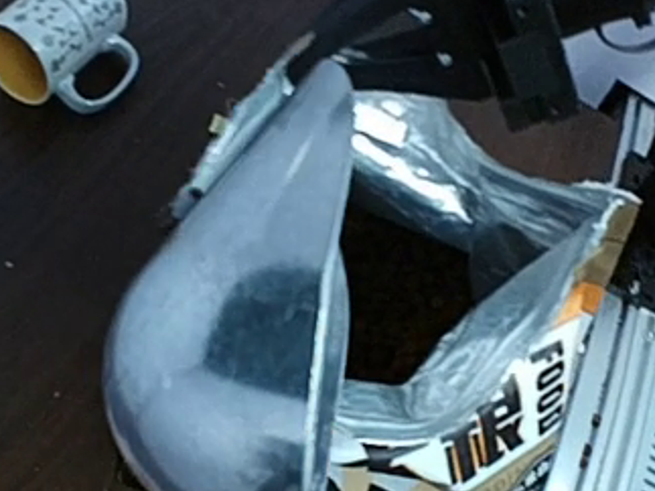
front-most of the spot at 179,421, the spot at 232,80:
The spot at 179,421
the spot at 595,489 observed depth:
480 millimetres
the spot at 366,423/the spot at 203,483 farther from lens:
The spot at 366,423
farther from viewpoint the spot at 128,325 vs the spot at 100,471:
The spot at 100,471
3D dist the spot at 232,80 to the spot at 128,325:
568 millimetres
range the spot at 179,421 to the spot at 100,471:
369 millimetres
